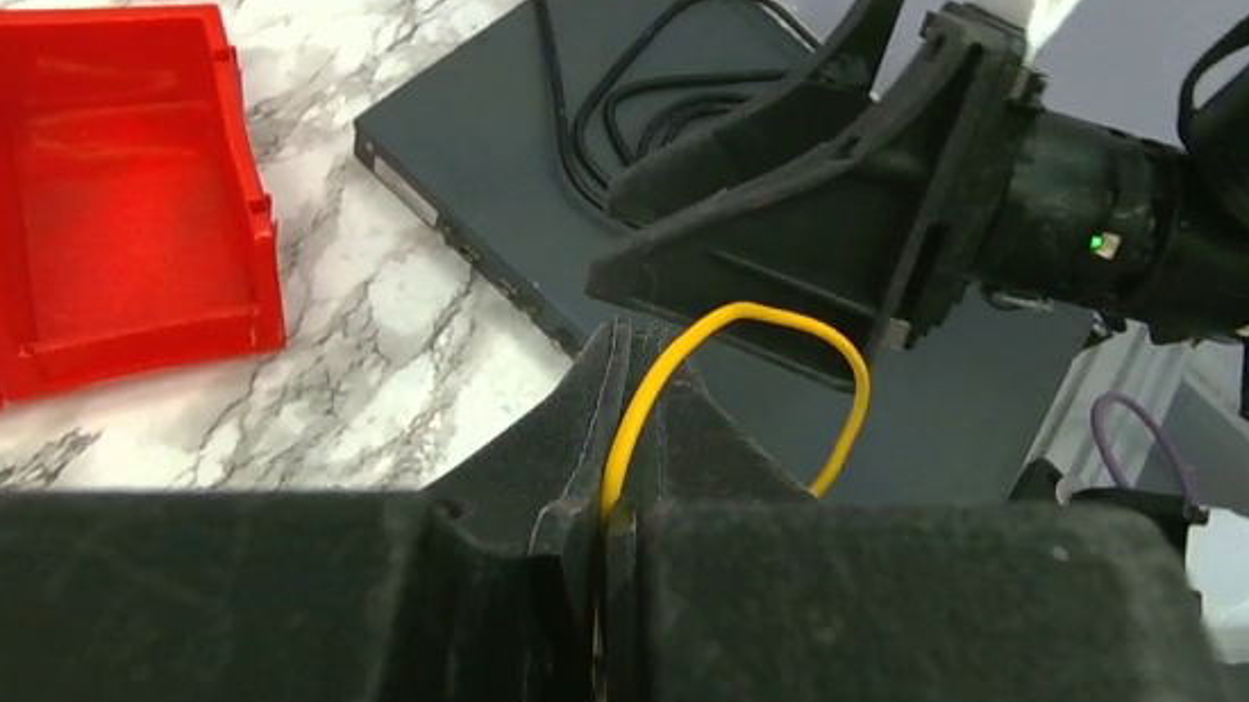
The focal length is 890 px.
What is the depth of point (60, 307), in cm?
44.5
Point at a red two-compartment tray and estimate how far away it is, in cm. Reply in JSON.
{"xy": [110, 248], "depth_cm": 46.5}
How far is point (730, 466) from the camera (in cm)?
8.6
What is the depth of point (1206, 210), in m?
0.253
